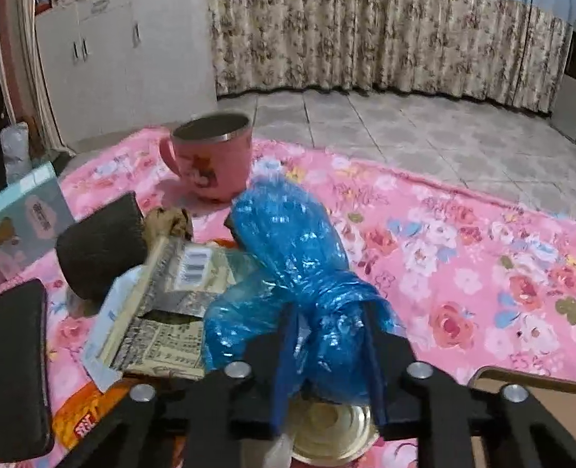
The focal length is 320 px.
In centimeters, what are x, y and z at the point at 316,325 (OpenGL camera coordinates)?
(1.0, -3.5, -11.7)

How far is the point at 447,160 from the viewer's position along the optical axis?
1349 millimetres

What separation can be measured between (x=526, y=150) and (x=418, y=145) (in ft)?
2.553

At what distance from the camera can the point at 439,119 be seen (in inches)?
69.23

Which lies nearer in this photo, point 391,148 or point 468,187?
point 468,187

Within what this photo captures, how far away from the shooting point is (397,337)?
9.3 centimetres

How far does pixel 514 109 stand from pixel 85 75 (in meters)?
3.197

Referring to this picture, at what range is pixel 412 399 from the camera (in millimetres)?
67

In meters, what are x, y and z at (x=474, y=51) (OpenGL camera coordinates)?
(1.372, 1.399, -1.811)

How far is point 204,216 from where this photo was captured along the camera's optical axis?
0.295 metres

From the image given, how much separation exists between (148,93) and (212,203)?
151.2 centimetres

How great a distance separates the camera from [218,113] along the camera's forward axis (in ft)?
1.033

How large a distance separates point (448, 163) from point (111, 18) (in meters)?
1.828

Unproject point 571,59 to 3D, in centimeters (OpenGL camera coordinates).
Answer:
(222.5, 142.7, -148.4)

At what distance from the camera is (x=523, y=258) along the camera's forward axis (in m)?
0.227

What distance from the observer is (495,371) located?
0.154 m

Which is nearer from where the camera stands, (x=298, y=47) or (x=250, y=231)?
(x=250, y=231)

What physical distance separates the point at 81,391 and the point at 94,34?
5.737ft

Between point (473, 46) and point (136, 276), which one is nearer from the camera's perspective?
point (136, 276)

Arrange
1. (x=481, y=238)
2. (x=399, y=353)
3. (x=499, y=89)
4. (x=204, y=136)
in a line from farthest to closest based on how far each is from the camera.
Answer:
(x=499, y=89)
(x=204, y=136)
(x=481, y=238)
(x=399, y=353)

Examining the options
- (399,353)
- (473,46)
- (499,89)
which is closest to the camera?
(399,353)

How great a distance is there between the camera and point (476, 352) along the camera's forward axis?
17.3cm

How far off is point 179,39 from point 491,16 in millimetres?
2153
